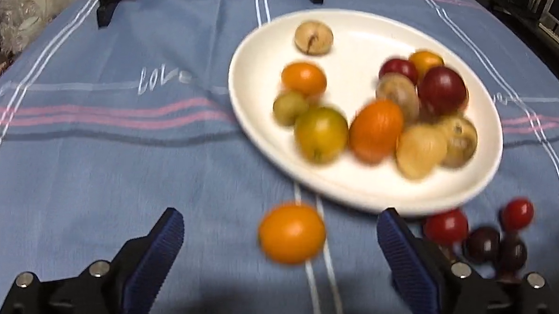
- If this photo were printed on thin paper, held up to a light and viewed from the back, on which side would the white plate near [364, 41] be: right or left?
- left
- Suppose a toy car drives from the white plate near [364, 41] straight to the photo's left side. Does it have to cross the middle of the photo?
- yes
